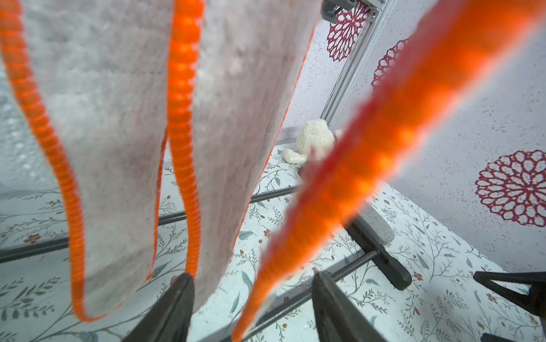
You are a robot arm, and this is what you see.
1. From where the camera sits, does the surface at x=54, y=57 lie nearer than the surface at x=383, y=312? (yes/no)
Yes
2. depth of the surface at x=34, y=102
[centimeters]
6.8 cm
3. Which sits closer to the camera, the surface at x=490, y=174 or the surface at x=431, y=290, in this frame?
The surface at x=431, y=290
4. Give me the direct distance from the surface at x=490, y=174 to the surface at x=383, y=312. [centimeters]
50.8 cm
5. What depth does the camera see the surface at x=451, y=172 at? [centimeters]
62.4 cm
